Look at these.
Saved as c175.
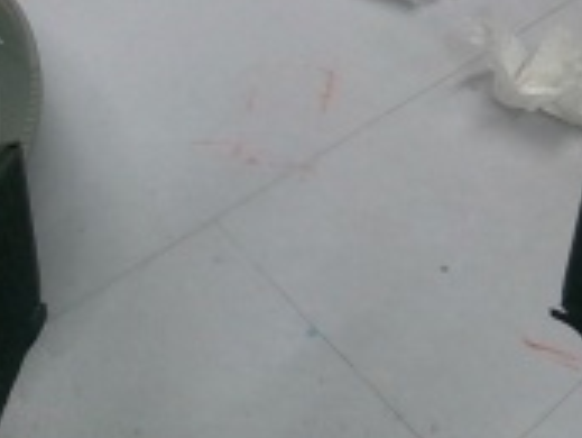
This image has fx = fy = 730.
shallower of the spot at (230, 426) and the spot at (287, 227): The spot at (230, 426).
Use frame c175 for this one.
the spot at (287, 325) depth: 18.1 centimetres.
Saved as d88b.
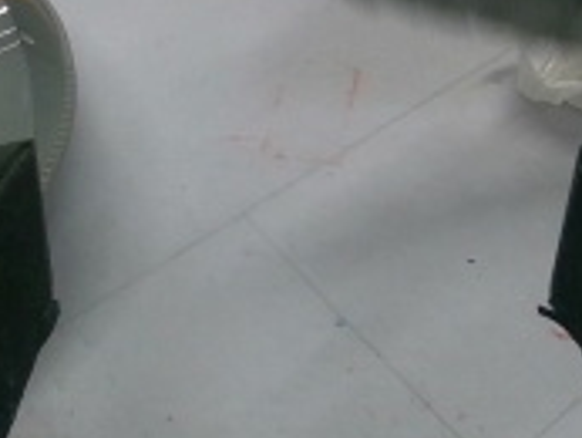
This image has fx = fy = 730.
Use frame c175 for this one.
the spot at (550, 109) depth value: 22.8 centimetres.
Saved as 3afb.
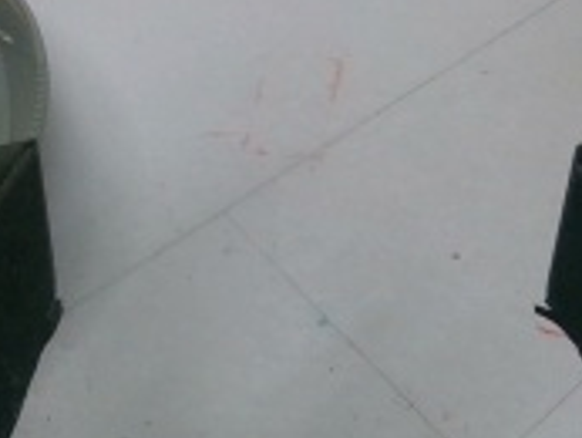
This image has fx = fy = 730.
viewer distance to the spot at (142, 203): 20.1 centimetres.
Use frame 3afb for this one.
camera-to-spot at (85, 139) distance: 21.5 centimetres.
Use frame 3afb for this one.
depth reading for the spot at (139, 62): 23.6 centimetres.
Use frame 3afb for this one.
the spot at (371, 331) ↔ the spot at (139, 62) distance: 11.8 centimetres.
